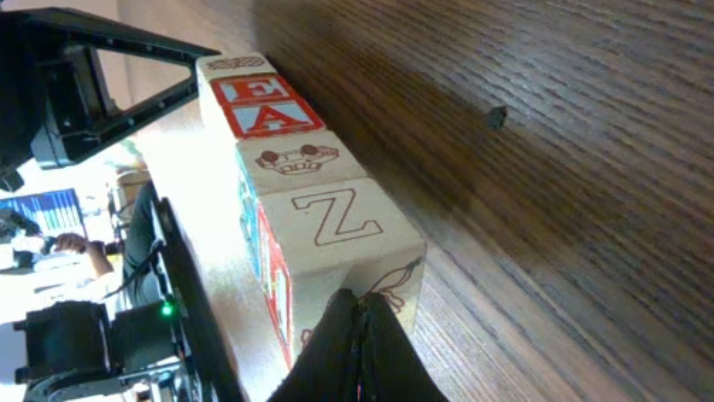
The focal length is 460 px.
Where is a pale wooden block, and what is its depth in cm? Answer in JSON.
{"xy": [293, 161], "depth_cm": 12.3}
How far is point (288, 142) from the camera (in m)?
0.132
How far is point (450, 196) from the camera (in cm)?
11.8
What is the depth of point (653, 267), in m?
0.076
